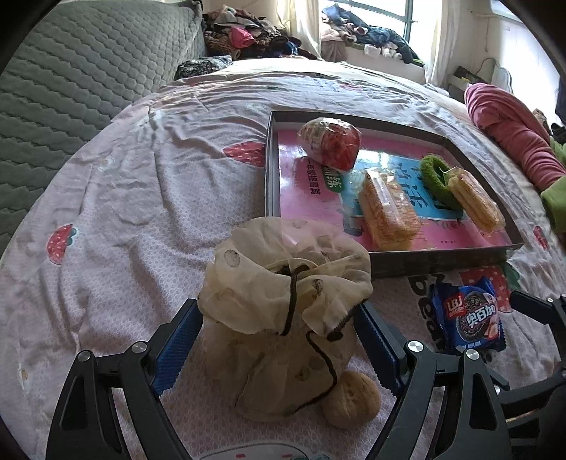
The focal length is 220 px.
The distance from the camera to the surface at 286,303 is 8.4 centimetres.
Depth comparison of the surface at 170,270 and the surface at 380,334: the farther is the surface at 170,270.
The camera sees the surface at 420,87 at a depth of 87.8 centimetres.
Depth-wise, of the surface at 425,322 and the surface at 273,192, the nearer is the surface at 425,322.
